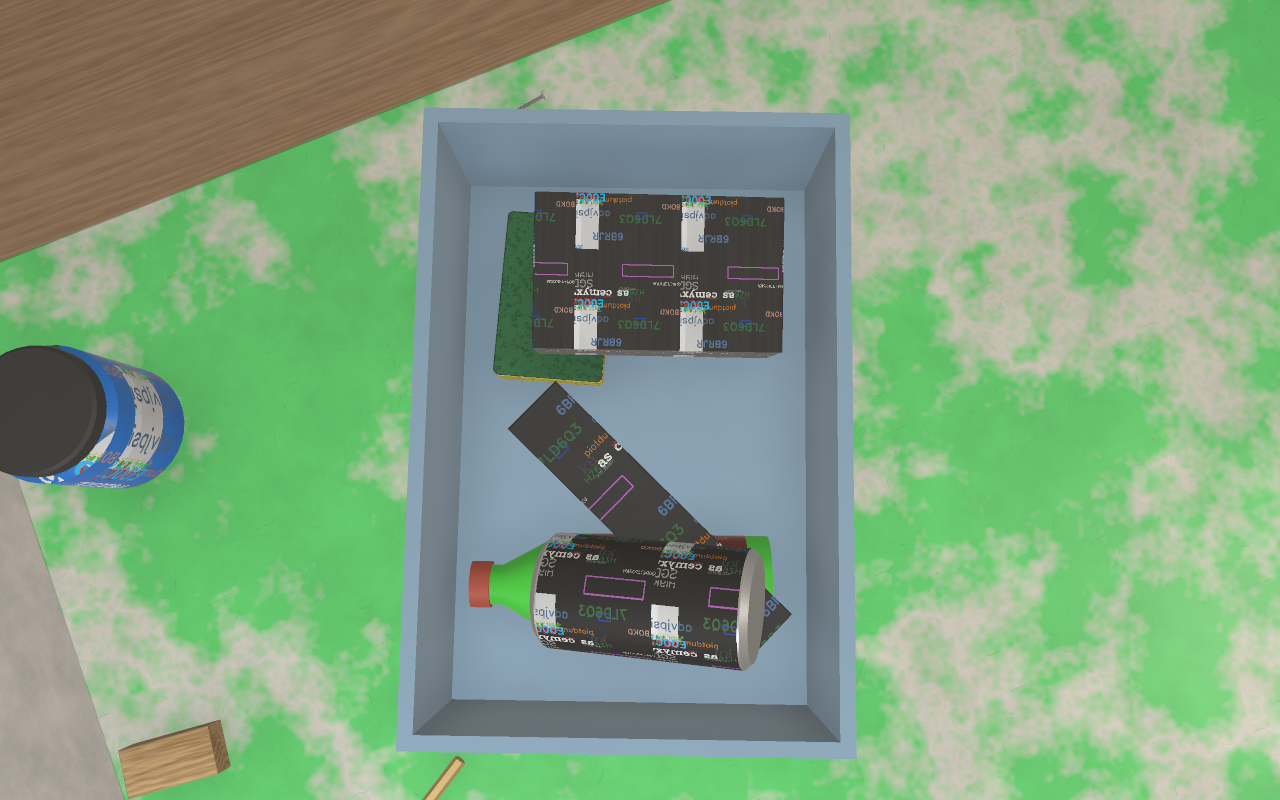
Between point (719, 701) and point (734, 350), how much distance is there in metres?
0.242

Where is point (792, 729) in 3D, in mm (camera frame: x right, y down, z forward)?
(91, 197, 601)

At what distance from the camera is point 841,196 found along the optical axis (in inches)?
23.85

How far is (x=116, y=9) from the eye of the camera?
5.167 feet

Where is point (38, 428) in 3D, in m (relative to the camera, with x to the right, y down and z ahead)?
(-0.356, 0.017, 0.595)

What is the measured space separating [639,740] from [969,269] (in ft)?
1.322

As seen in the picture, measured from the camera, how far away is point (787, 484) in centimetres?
70.1

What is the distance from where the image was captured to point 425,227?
1.983 ft

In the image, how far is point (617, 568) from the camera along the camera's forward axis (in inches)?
21.49

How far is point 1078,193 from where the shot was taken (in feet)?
2.393

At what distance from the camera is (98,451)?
0.611m

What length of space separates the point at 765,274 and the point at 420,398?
226 millimetres

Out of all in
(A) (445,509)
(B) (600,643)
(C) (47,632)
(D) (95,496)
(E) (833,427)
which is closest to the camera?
(B) (600,643)

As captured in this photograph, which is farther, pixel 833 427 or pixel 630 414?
pixel 630 414

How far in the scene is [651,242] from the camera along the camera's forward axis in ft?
2.069

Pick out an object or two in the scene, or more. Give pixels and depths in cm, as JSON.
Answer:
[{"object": "can", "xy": [649, 599], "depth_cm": 53.4}, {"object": "jar", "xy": [84, 419], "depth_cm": 59.6}]

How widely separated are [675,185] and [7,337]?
0.491 meters

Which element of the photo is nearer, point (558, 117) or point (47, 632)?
point (558, 117)
